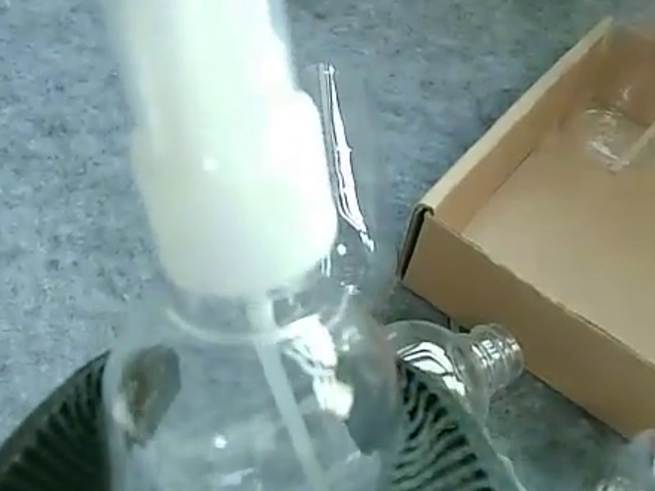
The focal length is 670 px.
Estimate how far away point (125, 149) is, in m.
0.283
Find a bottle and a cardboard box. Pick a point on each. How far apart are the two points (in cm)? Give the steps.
Bottle: pixel (478, 363), depth ≈ 19.8 cm
Cardboard box: pixel (611, 271), depth ≈ 25.1 cm
Gap in the image plane ≈ 6.9 cm
Depth gap = 25.1 − 19.8 = 5.3 cm
Distance = √(gap in the image plane² + depth gap²) = √(6.9² + 5.3²) = 8.7 cm
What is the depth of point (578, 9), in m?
0.367
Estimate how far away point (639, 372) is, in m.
0.187
